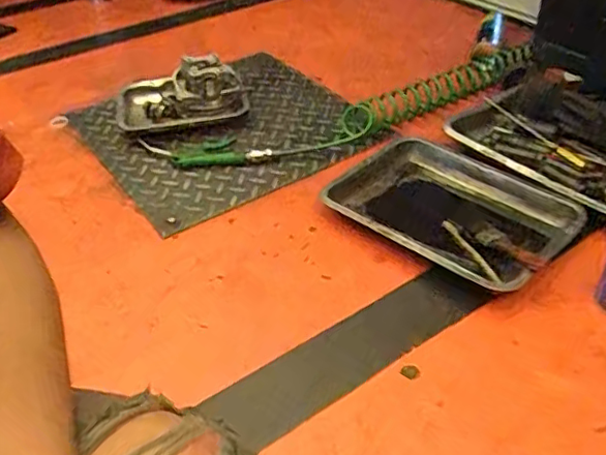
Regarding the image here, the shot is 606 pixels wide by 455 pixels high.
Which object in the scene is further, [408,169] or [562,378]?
[408,169]

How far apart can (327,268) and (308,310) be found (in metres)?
0.10

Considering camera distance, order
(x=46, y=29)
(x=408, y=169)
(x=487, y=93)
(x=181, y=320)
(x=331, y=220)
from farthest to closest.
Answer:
1. (x=46, y=29)
2. (x=487, y=93)
3. (x=408, y=169)
4. (x=331, y=220)
5. (x=181, y=320)

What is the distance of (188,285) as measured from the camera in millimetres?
891

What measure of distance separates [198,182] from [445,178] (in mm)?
452

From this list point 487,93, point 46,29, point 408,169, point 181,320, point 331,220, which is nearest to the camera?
point 181,320

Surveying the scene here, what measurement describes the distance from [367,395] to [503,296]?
241 millimetres

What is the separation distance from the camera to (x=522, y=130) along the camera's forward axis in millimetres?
1179

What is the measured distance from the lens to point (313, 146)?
1212mm

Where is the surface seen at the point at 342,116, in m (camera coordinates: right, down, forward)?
(0.082, -0.229, 1.242)

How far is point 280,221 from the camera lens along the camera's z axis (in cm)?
99.7

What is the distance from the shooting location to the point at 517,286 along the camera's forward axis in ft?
2.66

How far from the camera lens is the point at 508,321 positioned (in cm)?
82.0

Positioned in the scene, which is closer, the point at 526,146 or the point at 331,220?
the point at 331,220

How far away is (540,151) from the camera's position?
42.95 inches

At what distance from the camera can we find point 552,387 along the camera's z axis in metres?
0.74

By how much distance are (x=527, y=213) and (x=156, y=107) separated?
31.06 inches

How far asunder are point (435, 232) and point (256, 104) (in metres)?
0.54

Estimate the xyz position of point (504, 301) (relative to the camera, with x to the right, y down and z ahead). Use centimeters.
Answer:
(27.7, 10.2, 82.8)

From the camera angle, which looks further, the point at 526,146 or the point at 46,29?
the point at 46,29

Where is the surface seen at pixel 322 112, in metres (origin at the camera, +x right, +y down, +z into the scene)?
(0.041, -0.246, 1.283)

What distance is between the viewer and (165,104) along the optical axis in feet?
4.23

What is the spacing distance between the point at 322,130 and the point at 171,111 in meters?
0.33
